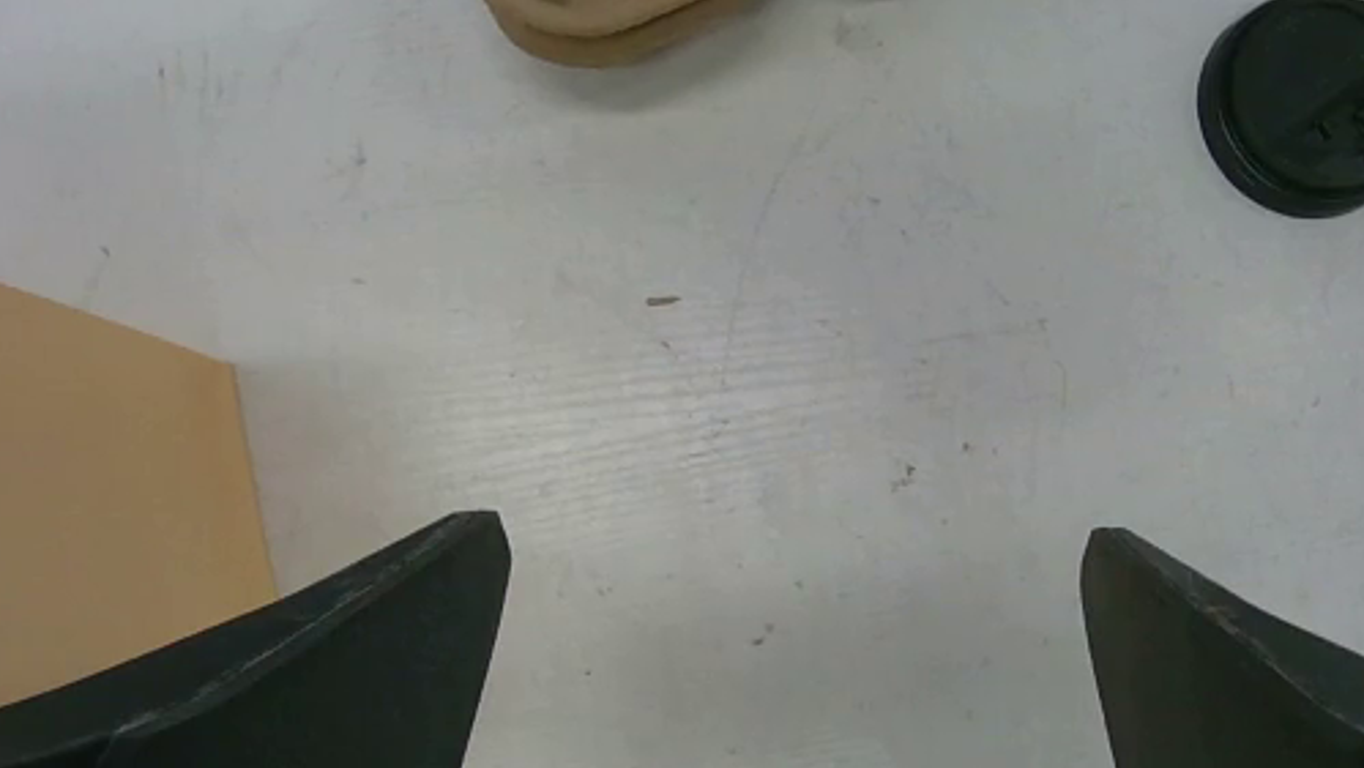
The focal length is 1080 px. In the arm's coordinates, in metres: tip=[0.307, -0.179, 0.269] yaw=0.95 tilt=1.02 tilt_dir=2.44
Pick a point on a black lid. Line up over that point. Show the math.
Black lid: at (1313, 105)
Going straight down, the gripper lands at: (739, 550)
Offset right in the image ≈ 0.221 m
Offset up in the image ≈ 0.174 m
Image right, in the arm's axes = (cos(yaw), sin(yaw)) = (cos(0.95), sin(0.95)) = (0.582, 0.813)
Image up, in the arm's axes = (-sin(yaw), cos(yaw)) = (-0.813, 0.582)
Move = offset right · image right + offset up · image up = 0.221 · (0.582, 0.813) + 0.174 · (-0.813, 0.582) = (-0.013, 0.281) m
Goal = tip + move = (0.307, -0.179) + (-0.013, 0.281) = (0.294, 0.102) m
Distance to move = √((-0.013)² + 0.281²) = 0.281 m
Already lined up (within 0.02 m)? 0.281 ≥ 0.02, so no
